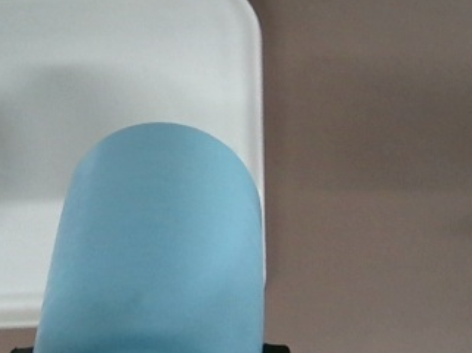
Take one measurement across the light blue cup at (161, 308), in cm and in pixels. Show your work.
Real size ≈ 5.6 cm
Opposite edges: (43, 308), (262, 308)
Size in the image = 262 - 43 = 219 px
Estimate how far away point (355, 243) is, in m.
0.36
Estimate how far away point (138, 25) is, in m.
0.29
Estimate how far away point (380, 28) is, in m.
0.30
